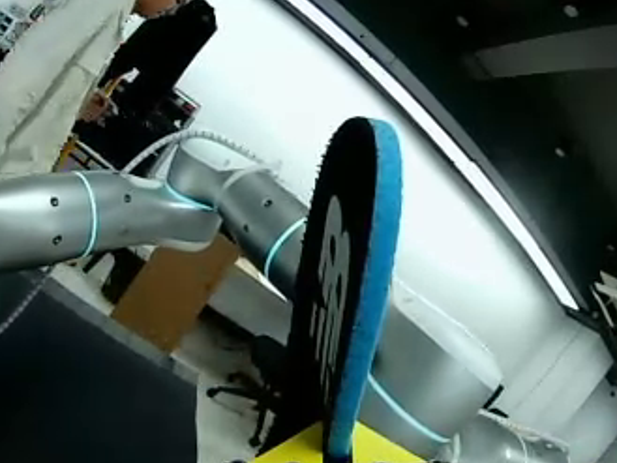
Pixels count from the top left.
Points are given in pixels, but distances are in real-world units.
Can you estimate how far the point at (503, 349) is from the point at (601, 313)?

Looks like 131.2 cm.

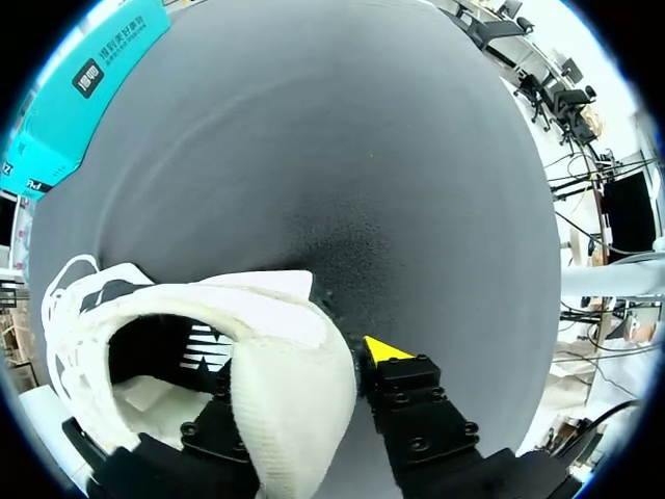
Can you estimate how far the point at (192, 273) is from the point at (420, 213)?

Looks like 17.9 cm.

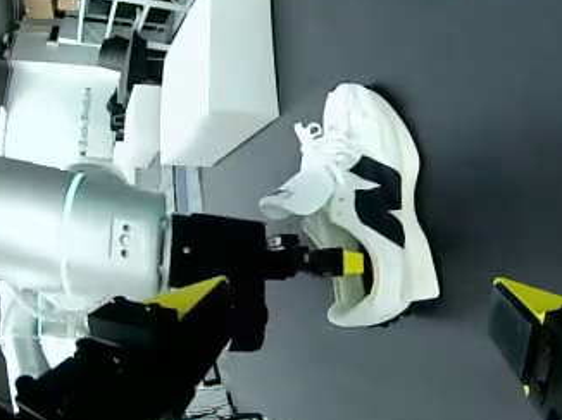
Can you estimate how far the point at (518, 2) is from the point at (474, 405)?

Looks like 45.0 cm.

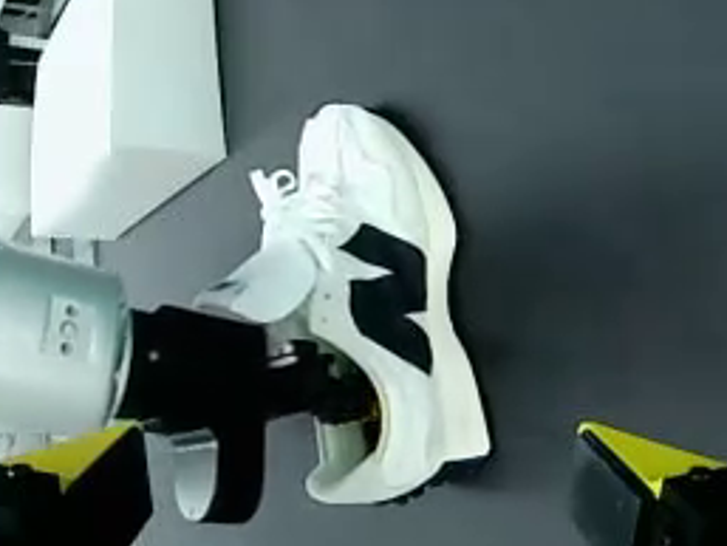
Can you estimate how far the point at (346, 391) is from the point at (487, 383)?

Looks like 10.0 cm.

